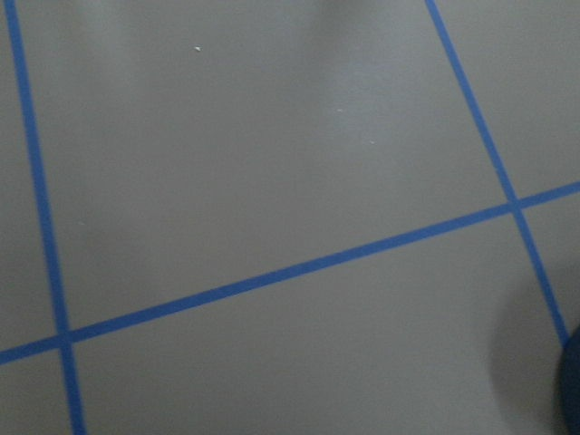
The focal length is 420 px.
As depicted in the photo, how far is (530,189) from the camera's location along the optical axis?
1.318 ft

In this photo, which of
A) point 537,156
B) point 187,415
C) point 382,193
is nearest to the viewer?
point 187,415

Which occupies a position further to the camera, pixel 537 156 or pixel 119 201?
pixel 537 156

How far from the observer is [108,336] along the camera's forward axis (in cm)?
33.1

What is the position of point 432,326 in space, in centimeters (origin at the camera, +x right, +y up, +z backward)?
(12.3, -9.3, -36.4)

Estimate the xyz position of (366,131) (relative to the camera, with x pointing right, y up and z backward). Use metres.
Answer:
(0.072, 0.082, -0.394)

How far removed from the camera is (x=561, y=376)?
1.199ft

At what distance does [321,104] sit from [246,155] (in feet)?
0.286

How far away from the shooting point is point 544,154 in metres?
0.411

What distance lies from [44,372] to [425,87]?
413mm

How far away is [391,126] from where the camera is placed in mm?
398

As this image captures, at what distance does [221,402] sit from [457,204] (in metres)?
0.269

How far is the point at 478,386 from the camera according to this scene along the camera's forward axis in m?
0.358

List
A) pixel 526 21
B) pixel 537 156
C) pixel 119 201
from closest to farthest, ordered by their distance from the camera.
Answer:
pixel 119 201
pixel 537 156
pixel 526 21

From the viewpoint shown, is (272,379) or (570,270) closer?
(272,379)

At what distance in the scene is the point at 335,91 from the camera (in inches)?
15.70

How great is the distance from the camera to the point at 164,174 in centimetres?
36.4

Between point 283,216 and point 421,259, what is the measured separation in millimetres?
130

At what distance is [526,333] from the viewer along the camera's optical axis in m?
0.372

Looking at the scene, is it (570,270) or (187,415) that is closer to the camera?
(187,415)

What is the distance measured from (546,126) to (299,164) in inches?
9.95

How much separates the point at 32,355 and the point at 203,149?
21.3 cm

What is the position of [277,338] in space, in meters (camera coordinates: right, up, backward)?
(-0.010, -0.098, -0.346)
